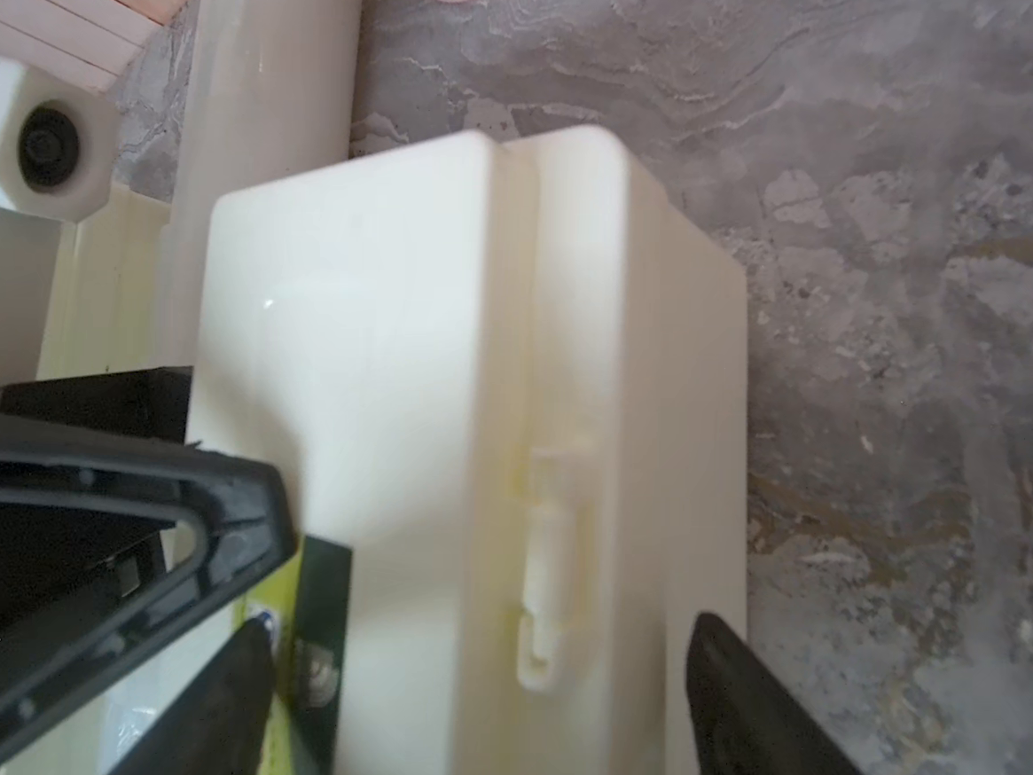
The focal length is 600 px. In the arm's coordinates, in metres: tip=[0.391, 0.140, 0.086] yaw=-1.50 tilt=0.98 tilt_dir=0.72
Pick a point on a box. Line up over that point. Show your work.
Box: at (403, 340)
Where the gripper would land: (489, 652)
Offset right in the picture ≈ 0.000 m
Offset up in the picture ≈ 0.044 m
Picture right, in the arm's axes = (cos(yaw), sin(yaw)) = (cos(-1.50), sin(-1.50)) = (0.071, -0.997)
Picture up, in the arm's axes = (-sin(yaw), cos(yaw)) = (0.997, 0.071)
Move = offset right × picture right + offset up × picture up = 0.000 × (0.071, -0.997) + 0.044 × (0.997, 0.071) = (0.044, 0.003) m
Goal = tip + move = (0.391, 0.140) + (0.044, 0.003) = (0.435, 0.143) m
Length of the move = √(0.044² + 0.003²) = 0.044 m
Lined up before moving (within 0.02 m)? 0.044 ≥ 0.02, so no
